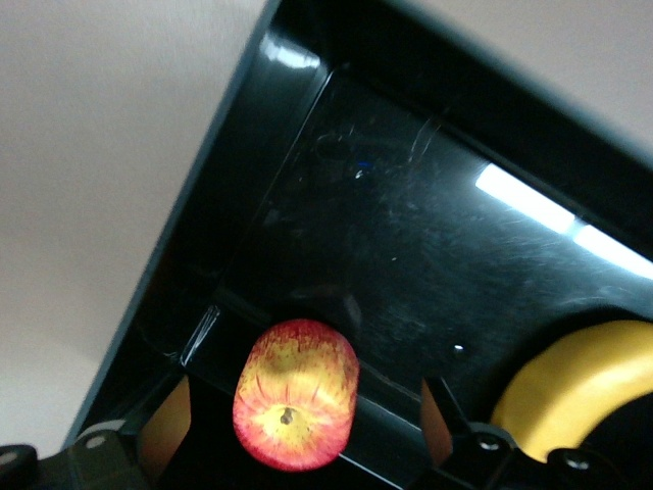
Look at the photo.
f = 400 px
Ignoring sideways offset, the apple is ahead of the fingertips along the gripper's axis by 0.03 meters.
